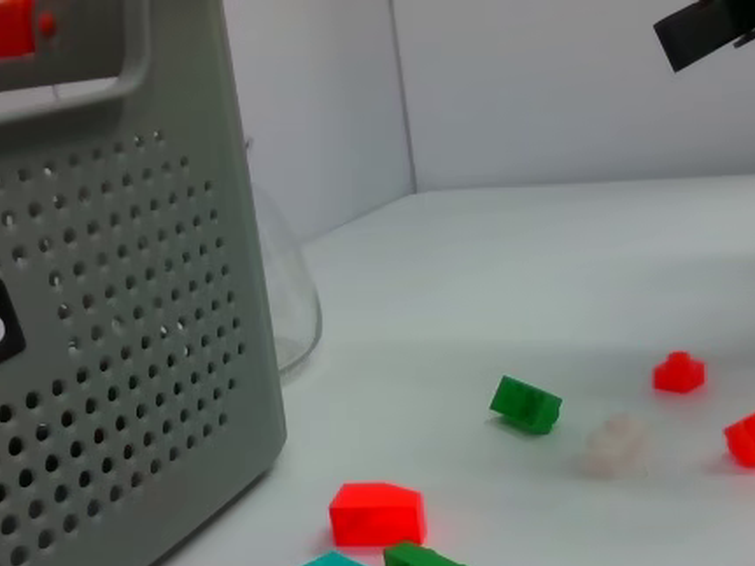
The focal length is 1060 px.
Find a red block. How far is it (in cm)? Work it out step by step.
Location: (372, 512)
Edge pixels: (330, 515), (423, 515)
Size in pixels = 423 - 330 = 93 px
Actual size ~ 3.3 cm
Depth = focal length * actual size / size in pixels = 1060 * 3.3 / 93 = 37.6 cm
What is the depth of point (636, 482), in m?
0.388
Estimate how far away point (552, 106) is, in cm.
90.5
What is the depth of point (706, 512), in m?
0.360
